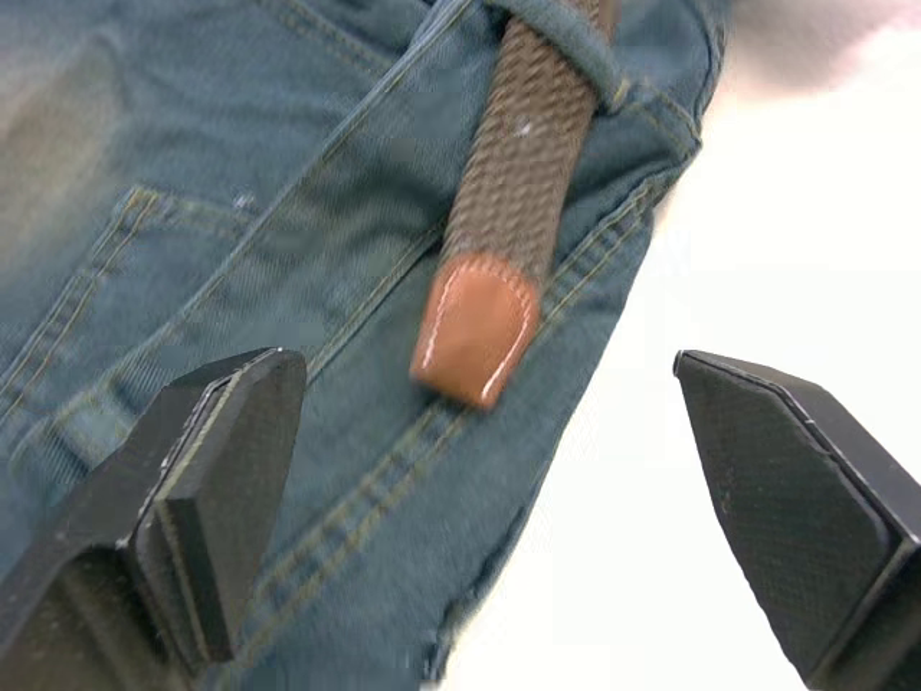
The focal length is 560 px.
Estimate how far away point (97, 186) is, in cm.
20.5
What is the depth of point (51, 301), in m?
0.189
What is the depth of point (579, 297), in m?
0.176
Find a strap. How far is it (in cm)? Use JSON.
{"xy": [481, 315], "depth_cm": 15.7}
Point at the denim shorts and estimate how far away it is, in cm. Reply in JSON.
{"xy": [232, 172], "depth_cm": 20.0}
